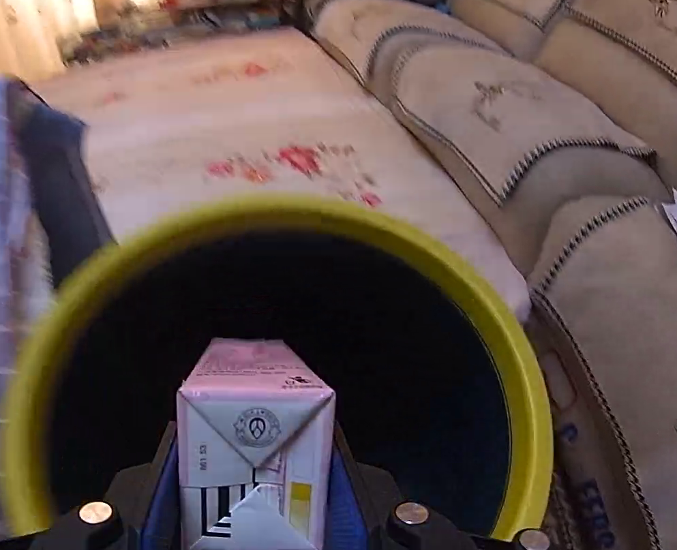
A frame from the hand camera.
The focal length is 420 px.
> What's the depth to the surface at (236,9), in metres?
Its depth is about 1.911 m.
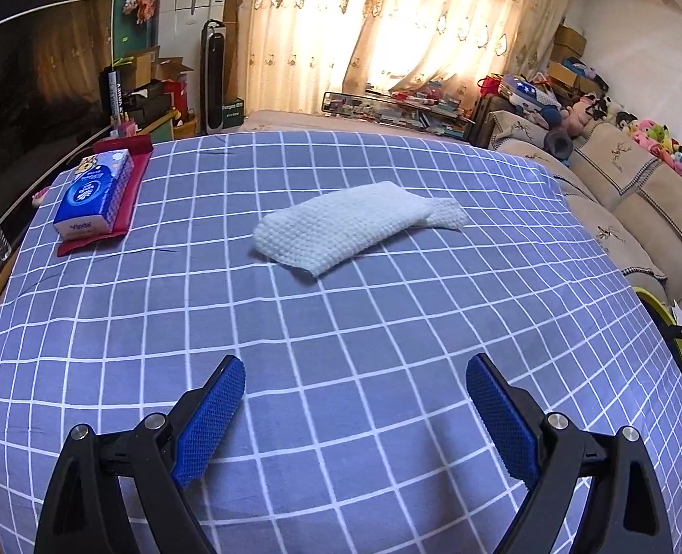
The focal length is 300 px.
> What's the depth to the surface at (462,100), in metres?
Its depth is about 2.215 m.
